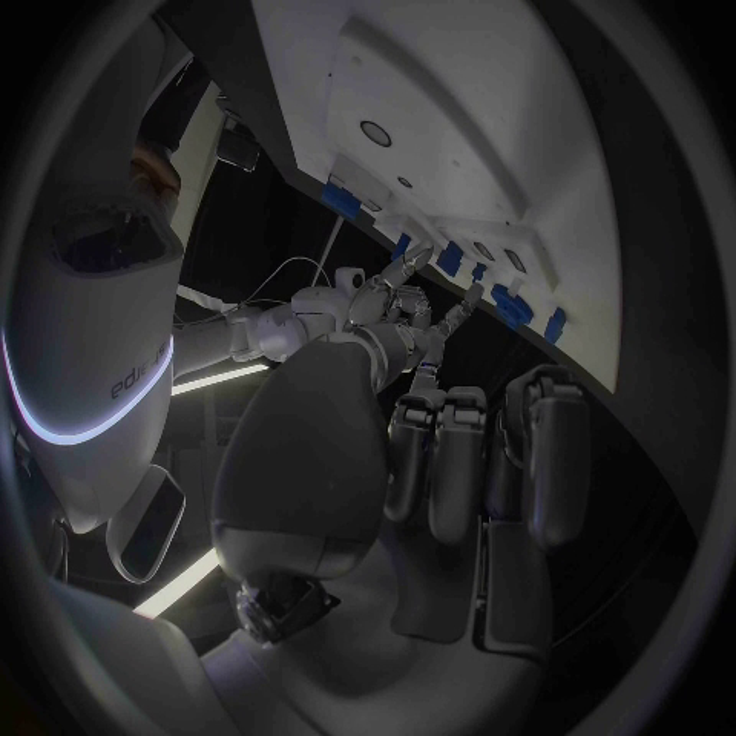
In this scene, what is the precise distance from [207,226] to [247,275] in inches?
16.01

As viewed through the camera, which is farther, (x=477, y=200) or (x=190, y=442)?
(x=190, y=442)

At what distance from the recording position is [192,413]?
1.745 meters

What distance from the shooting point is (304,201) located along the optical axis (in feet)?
3.660

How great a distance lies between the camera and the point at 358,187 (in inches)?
7.54

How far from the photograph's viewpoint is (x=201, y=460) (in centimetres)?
167.4

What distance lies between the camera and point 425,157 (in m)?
0.094

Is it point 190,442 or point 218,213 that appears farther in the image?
point 190,442

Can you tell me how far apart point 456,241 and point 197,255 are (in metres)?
1.639

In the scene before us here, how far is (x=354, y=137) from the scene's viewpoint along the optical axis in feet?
0.368

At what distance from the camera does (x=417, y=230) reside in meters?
0.254

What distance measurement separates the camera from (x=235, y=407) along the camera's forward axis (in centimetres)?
214.4

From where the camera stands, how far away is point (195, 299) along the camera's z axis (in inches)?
47.57

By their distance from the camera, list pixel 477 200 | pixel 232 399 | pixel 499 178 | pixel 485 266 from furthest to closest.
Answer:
pixel 232 399
pixel 485 266
pixel 477 200
pixel 499 178

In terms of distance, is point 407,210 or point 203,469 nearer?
point 407,210

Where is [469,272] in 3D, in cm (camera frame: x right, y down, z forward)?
(14.7, -11.3, 27.7)

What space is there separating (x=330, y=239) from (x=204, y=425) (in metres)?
1.983

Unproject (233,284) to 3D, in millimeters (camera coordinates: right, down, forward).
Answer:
(-967, -473, 1253)

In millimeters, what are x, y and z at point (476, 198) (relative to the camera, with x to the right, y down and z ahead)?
(63, -80, 99)

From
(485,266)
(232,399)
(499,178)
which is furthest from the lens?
(232,399)

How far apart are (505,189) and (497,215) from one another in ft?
0.068

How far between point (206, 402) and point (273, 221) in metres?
1.735

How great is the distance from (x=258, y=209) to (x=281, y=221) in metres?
0.177
